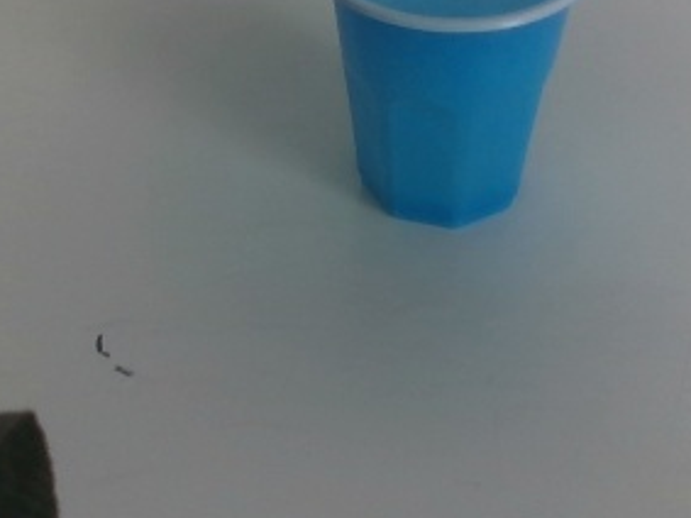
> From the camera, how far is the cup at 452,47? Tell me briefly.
10 inches, roughly.
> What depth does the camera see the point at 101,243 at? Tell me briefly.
The camera is 13 inches from the point at 101,243.
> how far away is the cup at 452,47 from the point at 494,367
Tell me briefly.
~3 inches
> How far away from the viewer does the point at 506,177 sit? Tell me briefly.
The camera is 12 inches from the point at 506,177.
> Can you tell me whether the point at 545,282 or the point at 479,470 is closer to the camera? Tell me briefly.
the point at 479,470
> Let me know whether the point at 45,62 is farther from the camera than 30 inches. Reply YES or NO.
NO
